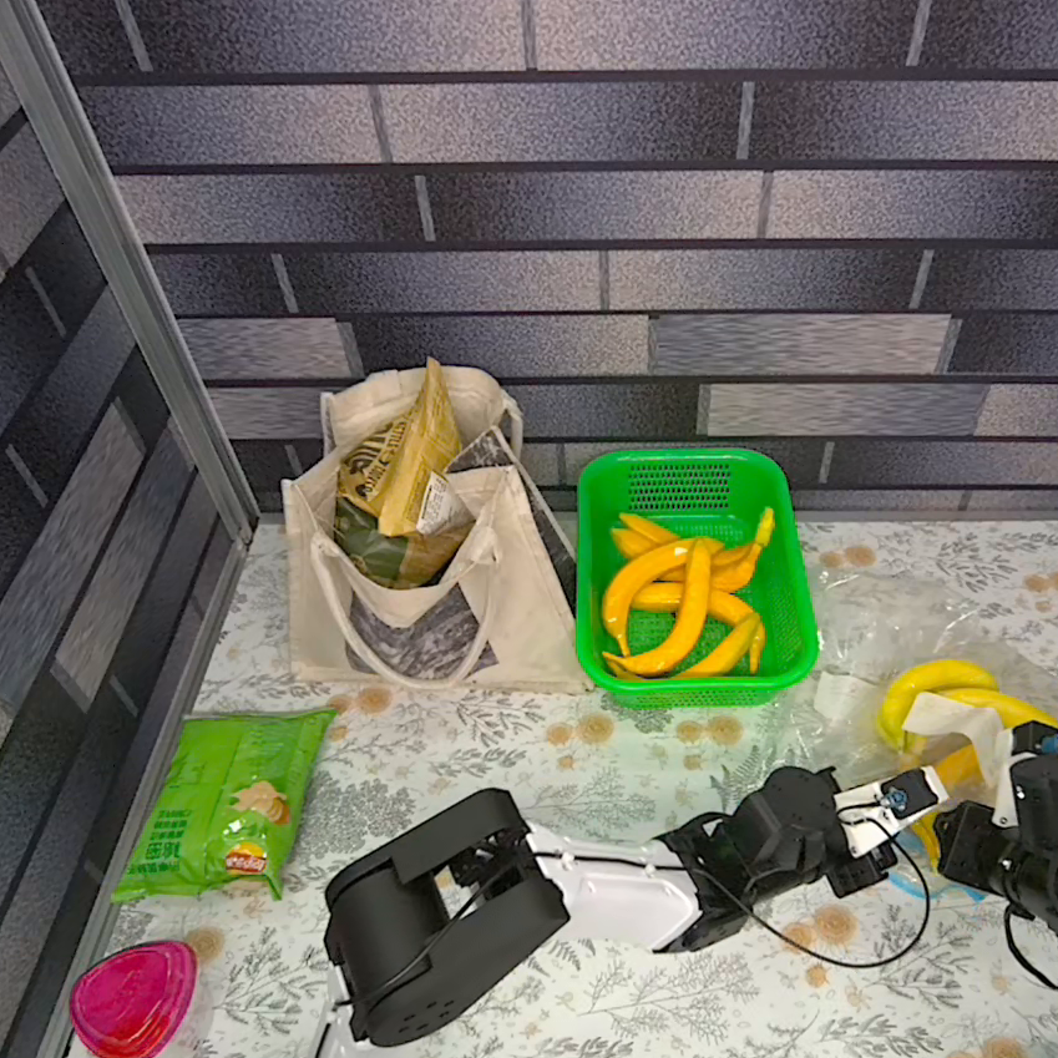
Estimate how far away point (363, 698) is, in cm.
105.2
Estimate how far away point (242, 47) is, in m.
0.822
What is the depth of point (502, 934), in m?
0.493
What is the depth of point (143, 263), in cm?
97.7
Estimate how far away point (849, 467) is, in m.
1.229
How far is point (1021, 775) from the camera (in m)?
0.662
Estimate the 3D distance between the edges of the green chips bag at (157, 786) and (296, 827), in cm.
14.5
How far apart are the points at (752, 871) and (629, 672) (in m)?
0.399
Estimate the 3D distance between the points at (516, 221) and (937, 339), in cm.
50.5
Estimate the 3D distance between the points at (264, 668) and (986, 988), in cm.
85.7
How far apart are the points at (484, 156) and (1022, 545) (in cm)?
82.8
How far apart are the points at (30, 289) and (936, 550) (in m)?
1.055
